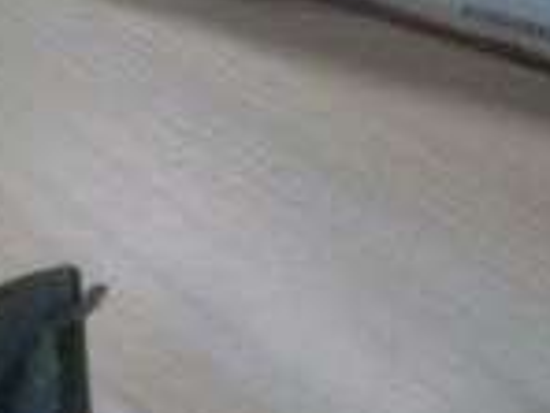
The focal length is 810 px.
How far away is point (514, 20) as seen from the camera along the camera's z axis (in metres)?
0.14

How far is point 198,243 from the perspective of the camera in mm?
140

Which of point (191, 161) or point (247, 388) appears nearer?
point (247, 388)

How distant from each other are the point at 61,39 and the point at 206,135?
4.0 centimetres

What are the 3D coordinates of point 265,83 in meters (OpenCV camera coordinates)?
(-0.002, -0.023, 0.158)

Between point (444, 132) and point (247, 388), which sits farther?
point (444, 132)

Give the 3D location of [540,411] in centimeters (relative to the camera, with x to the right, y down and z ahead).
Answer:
(4.0, 3.1, 12.0)

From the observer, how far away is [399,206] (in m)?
0.14

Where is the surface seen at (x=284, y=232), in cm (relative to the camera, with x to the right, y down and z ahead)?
(0.2, 0.5, 14.0)

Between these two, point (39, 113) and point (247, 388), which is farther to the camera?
point (39, 113)

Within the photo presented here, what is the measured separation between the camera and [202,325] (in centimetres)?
13.2

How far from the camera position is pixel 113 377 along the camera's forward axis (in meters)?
0.13

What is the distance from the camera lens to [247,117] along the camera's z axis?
154mm

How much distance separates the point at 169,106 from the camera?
15.7cm

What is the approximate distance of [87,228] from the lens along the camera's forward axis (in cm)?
14.4

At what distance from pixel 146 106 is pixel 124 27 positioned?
0.84 inches

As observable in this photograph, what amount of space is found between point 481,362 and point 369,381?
0.02m

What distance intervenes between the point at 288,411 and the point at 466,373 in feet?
0.09

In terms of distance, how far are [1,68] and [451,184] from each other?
92 mm

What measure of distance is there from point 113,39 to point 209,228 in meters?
0.05

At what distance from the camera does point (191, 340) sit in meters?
0.13
